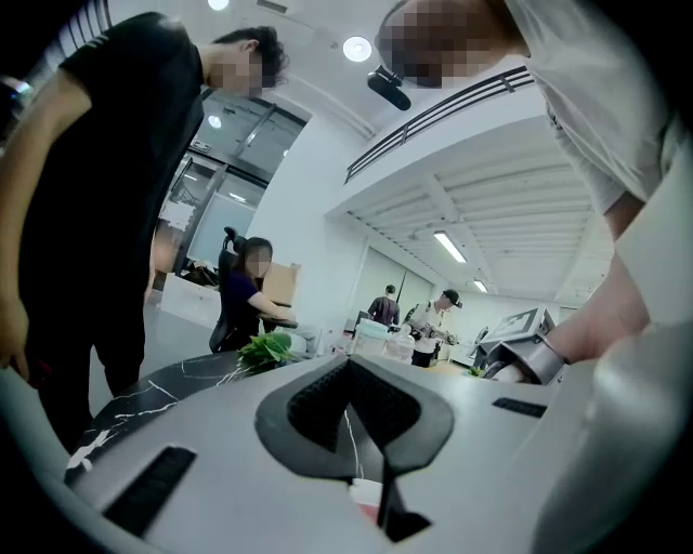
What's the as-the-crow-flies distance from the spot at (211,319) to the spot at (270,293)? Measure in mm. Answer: Roughly 993 mm.
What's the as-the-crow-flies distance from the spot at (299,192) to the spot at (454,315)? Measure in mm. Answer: Roughly 6198 mm.
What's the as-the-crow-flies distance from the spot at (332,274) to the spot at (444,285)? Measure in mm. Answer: Roughly 4551 mm.
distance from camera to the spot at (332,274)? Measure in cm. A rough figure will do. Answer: About 326 cm.
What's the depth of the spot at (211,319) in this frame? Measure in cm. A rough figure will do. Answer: That's 179 cm.
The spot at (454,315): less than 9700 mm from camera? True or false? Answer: true
